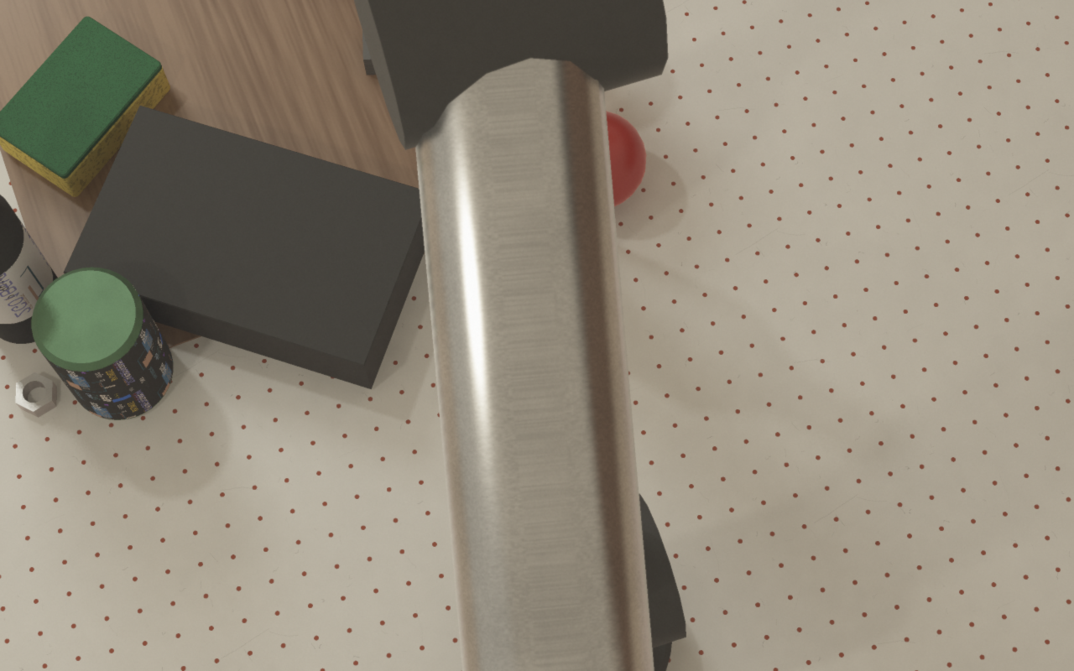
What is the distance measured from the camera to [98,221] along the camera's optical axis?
4.361 ft

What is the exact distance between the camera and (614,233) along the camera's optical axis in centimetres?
68.1

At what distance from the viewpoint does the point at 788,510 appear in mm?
1299

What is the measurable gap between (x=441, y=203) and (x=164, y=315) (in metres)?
0.710

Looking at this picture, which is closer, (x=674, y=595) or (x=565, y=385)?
(x=565, y=385)

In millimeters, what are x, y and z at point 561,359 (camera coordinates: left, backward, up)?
(-9, -653, -8)

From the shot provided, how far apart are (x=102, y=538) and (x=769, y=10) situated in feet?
2.081

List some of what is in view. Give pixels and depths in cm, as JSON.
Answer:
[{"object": "can", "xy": [102, 343], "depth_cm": 123.1}, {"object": "box", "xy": [257, 244], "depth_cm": 132.1}]

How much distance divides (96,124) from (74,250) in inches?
4.17

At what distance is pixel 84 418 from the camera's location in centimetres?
133.2

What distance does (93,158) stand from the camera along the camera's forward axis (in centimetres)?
137.8

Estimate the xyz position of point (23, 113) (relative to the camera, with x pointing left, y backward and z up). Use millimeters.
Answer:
(376, -1374, 163)

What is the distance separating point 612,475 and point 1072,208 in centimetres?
81.4

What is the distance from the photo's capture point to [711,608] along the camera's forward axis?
4.185 ft

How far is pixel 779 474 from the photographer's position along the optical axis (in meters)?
1.309

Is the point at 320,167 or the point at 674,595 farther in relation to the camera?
the point at 320,167

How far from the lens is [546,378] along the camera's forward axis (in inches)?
25.69
